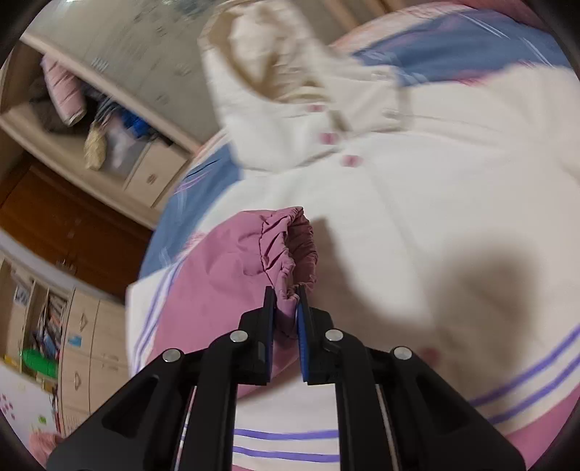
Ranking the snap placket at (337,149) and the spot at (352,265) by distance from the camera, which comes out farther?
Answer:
The snap placket at (337,149).
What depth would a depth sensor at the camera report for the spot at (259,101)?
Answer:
About 25.7 cm.
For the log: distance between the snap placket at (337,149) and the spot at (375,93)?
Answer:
About 8.4 cm.
